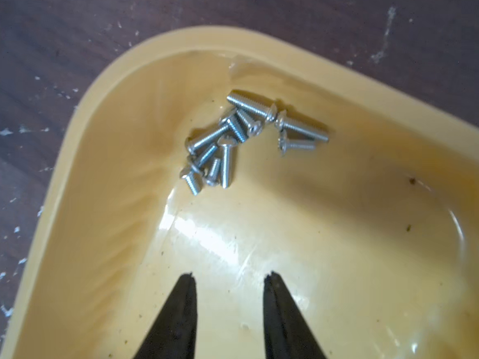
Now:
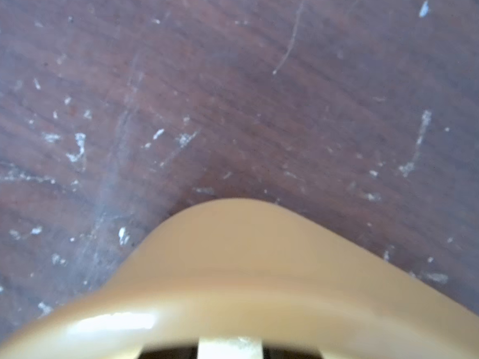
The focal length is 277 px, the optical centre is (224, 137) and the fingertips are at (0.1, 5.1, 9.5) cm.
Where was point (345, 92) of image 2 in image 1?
[323, 2]
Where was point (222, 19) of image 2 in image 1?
out of view
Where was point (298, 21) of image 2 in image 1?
out of view
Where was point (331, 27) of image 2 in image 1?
out of view
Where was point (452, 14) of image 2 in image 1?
out of view
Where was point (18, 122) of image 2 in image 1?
[109, 51]
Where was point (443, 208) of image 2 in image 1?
[412, 86]
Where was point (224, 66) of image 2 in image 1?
out of view
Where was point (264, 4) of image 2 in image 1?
out of view
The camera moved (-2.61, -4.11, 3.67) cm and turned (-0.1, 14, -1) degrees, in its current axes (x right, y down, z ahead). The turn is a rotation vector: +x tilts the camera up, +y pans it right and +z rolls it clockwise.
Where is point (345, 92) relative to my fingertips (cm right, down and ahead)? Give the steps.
Same point in image 1: (323, 2)
Lens distortion: small
Without the rotation = (323, 2) rotated by (0.1, -14, 1) degrees = (254, 10)
Shift in x = 254 - 345 = -91 px
Pixels from centre = 254 - 224 = 30 px
Depth = (focal length * move right - pixels from centre * move ahead) / shift = (277 * (-2.61) - 30 * 3.67) / (-91) = (-722.97 - 110.1) / (-91) = -833.07 / (-91) = 9.2 cm
Right of the camera = (x - centre x) * depth / focal length = (345 - 224) * 9.2 / 277 = 4.0 cm
Down from the camera = (y - centre y) * depth / focal length = (92 - 137) * 9.2 / 277 = -1.5 cm
From the fingertips = (right, down, depth) - fingertips = (4.0, -1.5, 9.2) - (0.1, 5.1, 9.5) = (3.9, -6.6, -0.3) cm
Would closing now pinch that exact spot? no
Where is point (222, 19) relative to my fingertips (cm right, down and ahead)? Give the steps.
Same point in image 1: out of view, so can't triangulate
Estimated depth ~ 8.9 cm
Right of the camera ~ -0.1 cm
Down from the camera ~ -3.6 cm
From the fingertips = (right, down, depth) - fingertips = (-0.1, -3.6, 8.9) - (0.1, 5.1, 9.5) = (-0.2, -8.7, -0.6) cm
Would closing now pinch that exact spot? no
